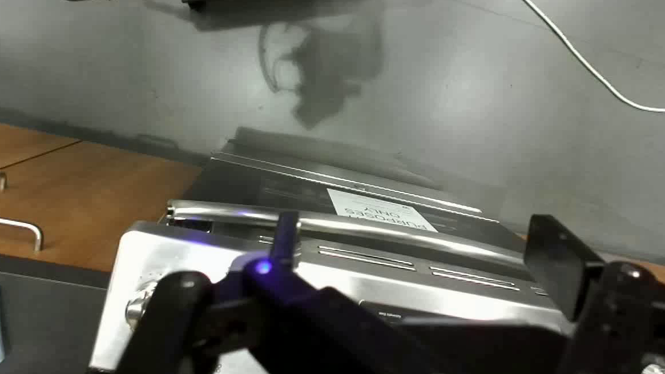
camera range to the point at (343, 55):
133 cm
the point at (35, 0) vs the point at (620, 196) closest:
The point at (35, 0)
the point at (199, 338) observed depth:
9 cm
estimated depth of the point at (370, 151):
141 cm
the point at (89, 177) z distance from camera:
91 cm
range to the point at (134, 56):
127 cm
